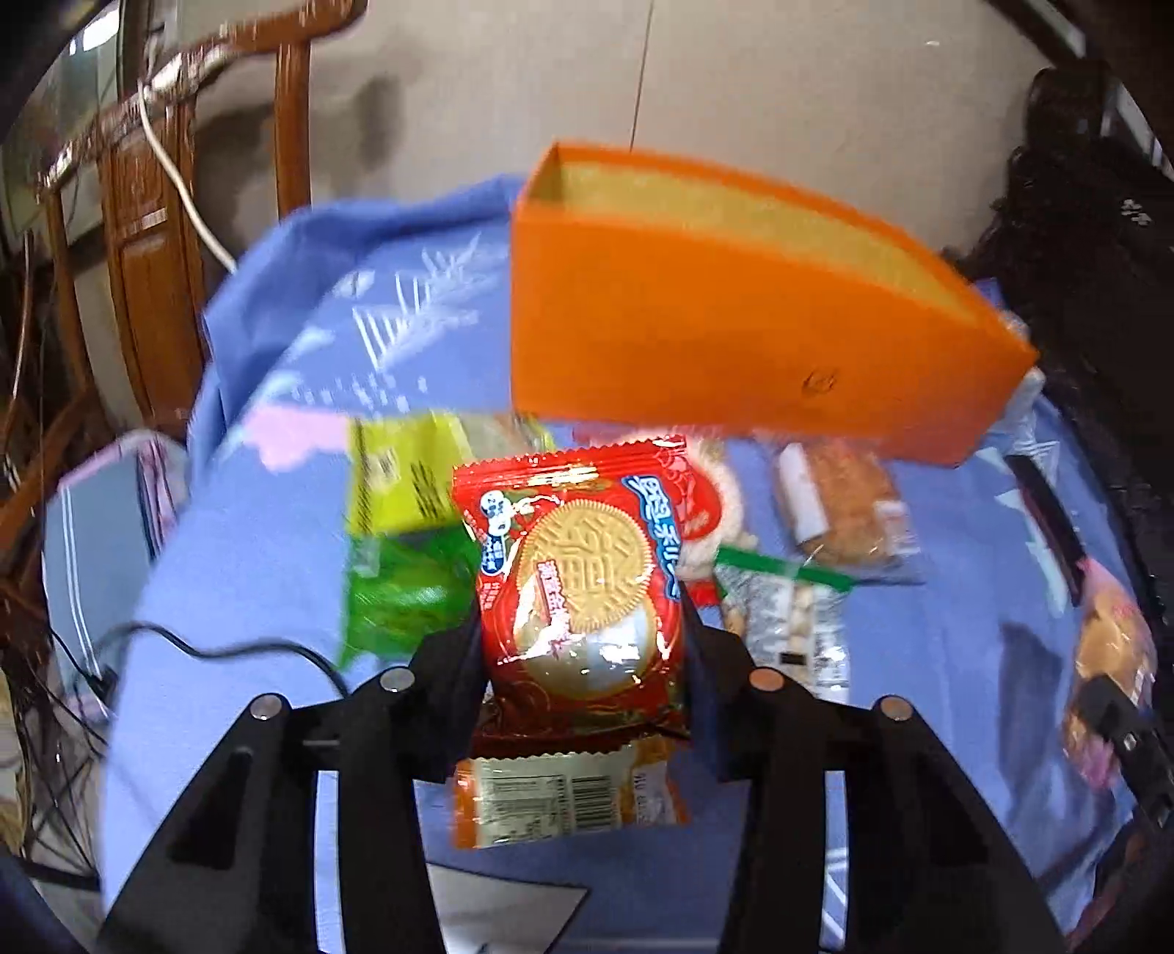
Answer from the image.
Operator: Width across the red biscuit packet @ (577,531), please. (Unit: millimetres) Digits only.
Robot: 46
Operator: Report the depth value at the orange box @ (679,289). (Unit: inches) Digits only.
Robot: 6.9
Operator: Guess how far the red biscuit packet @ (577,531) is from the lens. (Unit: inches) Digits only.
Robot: 4.1
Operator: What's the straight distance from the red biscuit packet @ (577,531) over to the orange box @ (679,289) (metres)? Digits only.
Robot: 0.125
